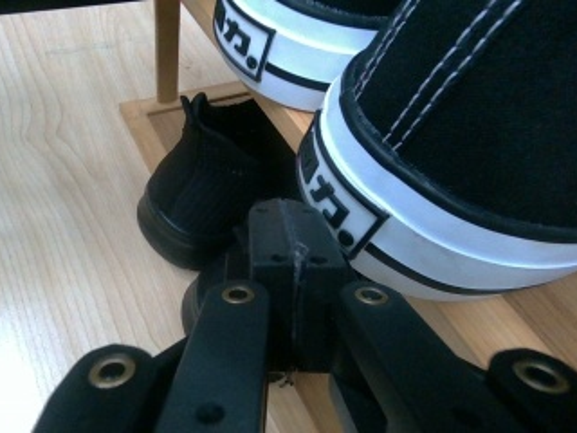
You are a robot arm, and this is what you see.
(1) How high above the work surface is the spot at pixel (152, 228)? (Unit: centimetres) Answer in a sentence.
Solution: Relative to the work surface, the height of the spot at pixel (152, 228) is 4.0 centimetres.
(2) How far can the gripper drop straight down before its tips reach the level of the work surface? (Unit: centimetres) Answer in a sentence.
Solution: The fingertips are 18.2 centimetres off the work surface.
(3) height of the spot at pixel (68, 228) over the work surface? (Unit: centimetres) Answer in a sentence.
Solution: Relative to the work surface, the height of the spot at pixel (68, 228) is 0.0 centimetres.
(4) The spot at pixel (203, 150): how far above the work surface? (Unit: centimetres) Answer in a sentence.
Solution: Measured up from the work surface, the spot at pixel (203, 150) is at 11.4 centimetres.
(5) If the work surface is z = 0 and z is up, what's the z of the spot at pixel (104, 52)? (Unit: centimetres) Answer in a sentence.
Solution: The spot at pixel (104, 52) is 0.0 centimetres above the work surface.
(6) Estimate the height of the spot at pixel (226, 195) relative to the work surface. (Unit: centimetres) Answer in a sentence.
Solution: Measured up from the work surface, the spot at pixel (226, 195) is at 8.7 centimetres.
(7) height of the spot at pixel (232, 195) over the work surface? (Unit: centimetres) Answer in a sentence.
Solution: Relative to the work surface, the height of the spot at pixel (232, 195) is 8.7 centimetres.
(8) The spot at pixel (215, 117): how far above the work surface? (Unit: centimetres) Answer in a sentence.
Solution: Measured up from the work surface, the spot at pixel (215, 117) is at 12.1 centimetres.
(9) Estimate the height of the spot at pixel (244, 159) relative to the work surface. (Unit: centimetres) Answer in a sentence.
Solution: The spot at pixel (244, 159) is 11.3 centimetres above the work surface.
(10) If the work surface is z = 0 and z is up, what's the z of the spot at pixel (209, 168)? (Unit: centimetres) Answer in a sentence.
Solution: Relative to the work surface, the height of the spot at pixel (209, 168) is 10.1 centimetres.
